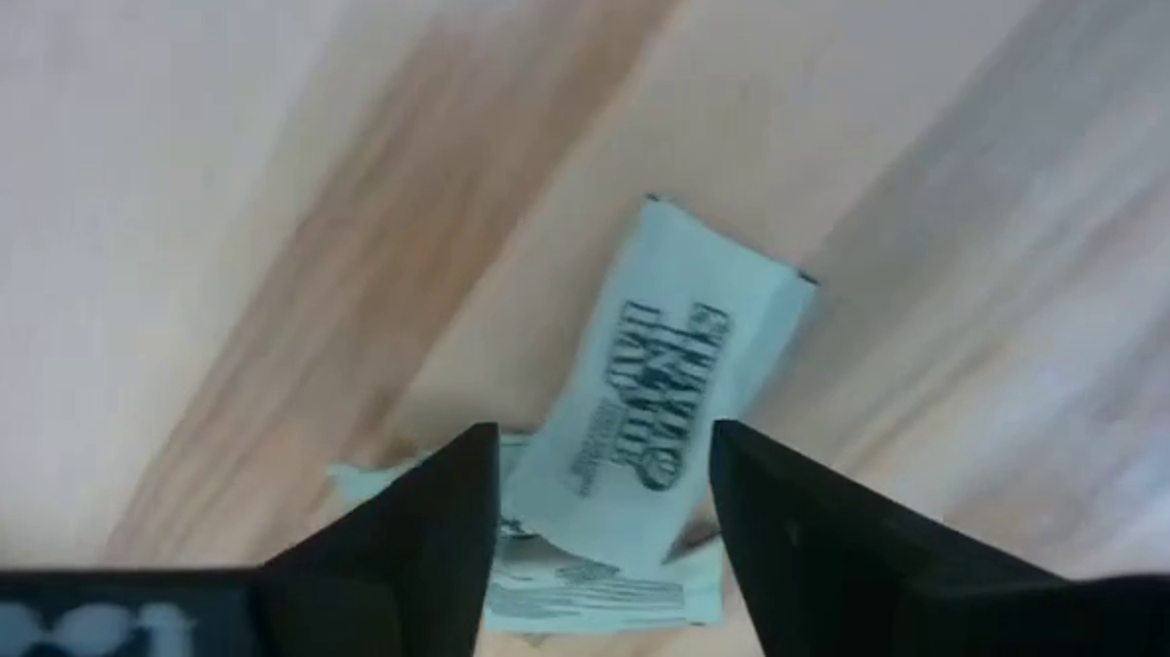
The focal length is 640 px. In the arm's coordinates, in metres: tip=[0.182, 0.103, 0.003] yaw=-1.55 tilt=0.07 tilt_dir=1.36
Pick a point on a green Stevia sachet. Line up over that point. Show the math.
Green Stevia sachet: pixel (658, 405)
Spot straight below the gripper: (612, 435)
Offset right in the image: about 0.008 m
Offset up in the image: about 0.006 m
Image right, in the arm's axes = (cos(yaw), sin(yaw)) = (cos(-1.55), sin(-1.55)) = (0.021, -1.000)
Image up, in the arm's axes = (-sin(yaw), cos(yaw)) = (1.000, 0.021)
Move = offset right * image right + offset up * image up = 0.008 * (0.021, -1.000) + 0.006 * (1.000, 0.021) = (0.006, -0.008) m
Goal = tip + move = (0.182, 0.103) + (0.006, -0.008) = (0.188, 0.095) m
Length of the move = sqrt(0.006^2 + (-0.008)^2) = 0.010 m
Lined up already (within 0.02 m)? 0.010 < 0.02, so yes
